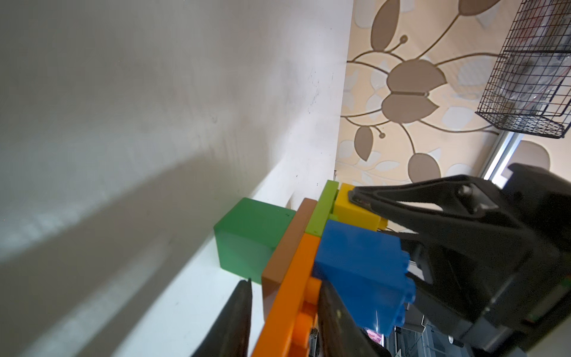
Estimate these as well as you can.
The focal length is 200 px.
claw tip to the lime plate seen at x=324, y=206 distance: 54 millimetres
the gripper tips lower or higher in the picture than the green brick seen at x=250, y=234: lower
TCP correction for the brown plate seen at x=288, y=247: 2 millimetres right and 13 millimetres up
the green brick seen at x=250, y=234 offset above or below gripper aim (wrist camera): 13 millimetres up
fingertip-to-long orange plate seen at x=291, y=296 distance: 20 millimetres
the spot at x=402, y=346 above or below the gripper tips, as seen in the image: below
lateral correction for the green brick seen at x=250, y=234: left
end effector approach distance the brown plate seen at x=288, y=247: 13 millimetres
